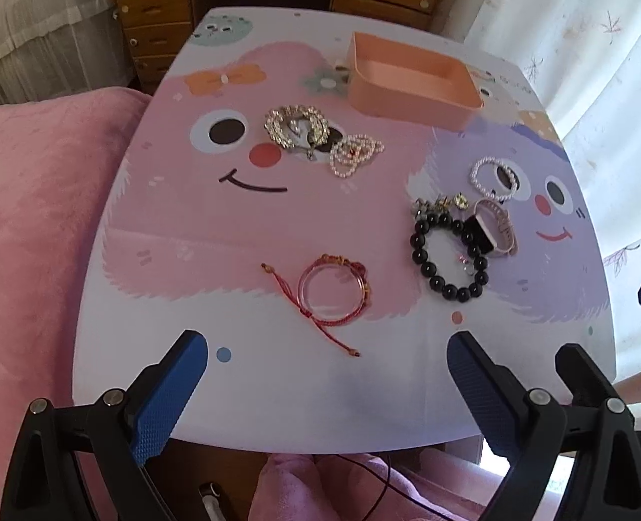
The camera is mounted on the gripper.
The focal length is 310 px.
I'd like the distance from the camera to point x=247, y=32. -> Roughly 390 millimeters.
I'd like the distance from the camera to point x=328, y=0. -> Roughly 734 millimeters.
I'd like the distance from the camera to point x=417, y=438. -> Roughly 232 millimeters.
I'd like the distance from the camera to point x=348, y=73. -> Roughly 373 millimeters.
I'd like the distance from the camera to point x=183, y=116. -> Roughly 316 millimeters.
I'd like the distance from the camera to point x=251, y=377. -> Roughly 237 millimeters.
